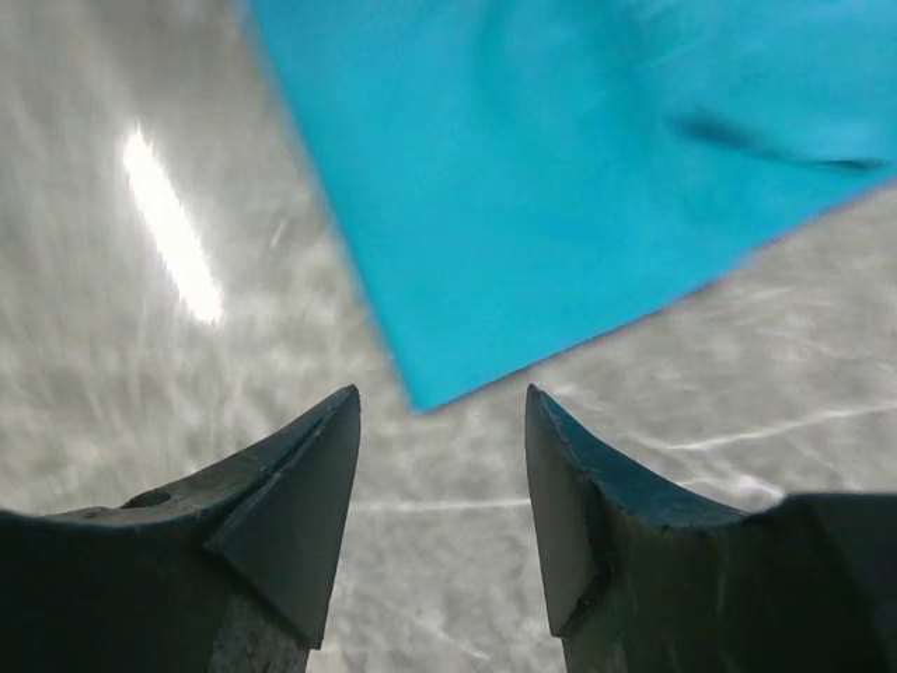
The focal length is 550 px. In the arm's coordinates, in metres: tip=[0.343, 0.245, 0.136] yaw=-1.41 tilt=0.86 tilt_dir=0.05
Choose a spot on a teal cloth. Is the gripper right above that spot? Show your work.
Teal cloth: at (543, 168)
Going straight down, the gripper lands at: (417, 363)
Gap right in the picture ≈ 0.063 m
Gap up in the picture ≈ 0.098 m
Picture right, in the arm's axes = (cos(yaw), sin(yaw)) = (cos(-1.41), sin(-1.41)) = (0.160, -0.987)
Picture up, in the arm's axes = (-sin(yaw), cos(yaw)) = (0.987, 0.160)
Move = gap right * picture right + gap up * picture up = 0.063 * (0.160, -0.987) + 0.098 * (0.987, 0.160) = (0.107, -0.047) m
Target = tip + move = (0.343, 0.245) + (0.107, -0.047) = (0.450, 0.198) m
Distance to move = sqrt(0.107^2 + (-0.047)^2) = 0.117 m
Lined up (within 0.02 m)? 0.117 >= 0.02, so no
